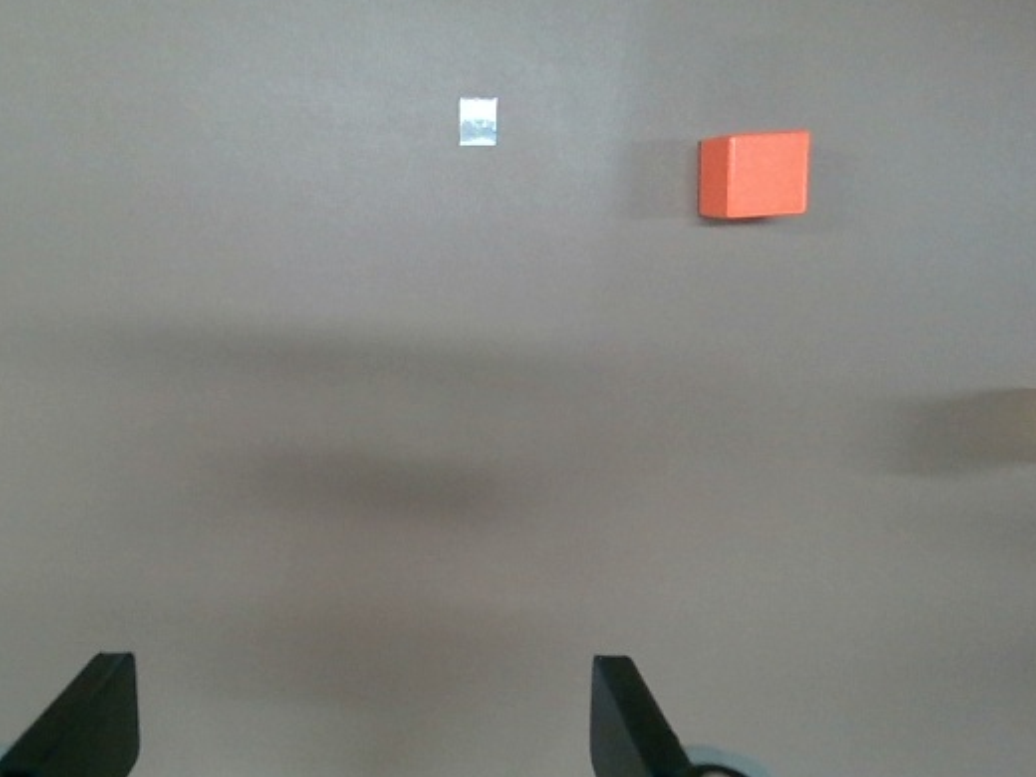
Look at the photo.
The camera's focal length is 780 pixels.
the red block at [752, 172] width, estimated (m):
0.063
